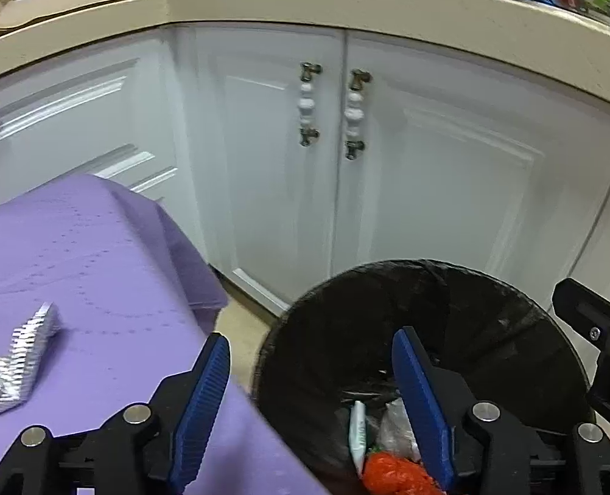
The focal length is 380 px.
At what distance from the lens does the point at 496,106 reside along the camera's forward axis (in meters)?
0.326

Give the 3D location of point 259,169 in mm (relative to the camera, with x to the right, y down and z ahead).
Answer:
(-80, -135, 641)

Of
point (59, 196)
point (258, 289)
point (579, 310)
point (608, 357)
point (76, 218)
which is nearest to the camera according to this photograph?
point (608, 357)

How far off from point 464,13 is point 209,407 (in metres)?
0.360

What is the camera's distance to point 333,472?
0.273 m

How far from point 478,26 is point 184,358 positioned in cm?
35.2

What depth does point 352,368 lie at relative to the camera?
376mm

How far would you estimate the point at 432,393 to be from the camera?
0.085 meters

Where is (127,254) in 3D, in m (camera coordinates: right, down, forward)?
(-0.124, 0.005, 0.240)

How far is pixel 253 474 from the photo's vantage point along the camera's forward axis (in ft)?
0.434

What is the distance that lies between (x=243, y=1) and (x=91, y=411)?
0.516 m

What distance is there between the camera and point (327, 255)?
0.631 metres

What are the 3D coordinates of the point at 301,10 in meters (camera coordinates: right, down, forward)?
(-0.006, -0.289, 0.390)

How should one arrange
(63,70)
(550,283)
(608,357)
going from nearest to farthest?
1. (608,357)
2. (550,283)
3. (63,70)

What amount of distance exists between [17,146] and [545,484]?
0.714 m

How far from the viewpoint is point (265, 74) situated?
514 millimetres

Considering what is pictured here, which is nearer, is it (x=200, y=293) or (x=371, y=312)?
(x=371, y=312)

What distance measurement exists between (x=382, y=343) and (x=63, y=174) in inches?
23.65

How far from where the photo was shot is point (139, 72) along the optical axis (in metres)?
0.595

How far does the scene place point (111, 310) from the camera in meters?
0.198

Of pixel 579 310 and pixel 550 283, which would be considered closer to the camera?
pixel 579 310

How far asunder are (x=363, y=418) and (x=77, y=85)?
664mm

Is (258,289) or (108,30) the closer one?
(108,30)
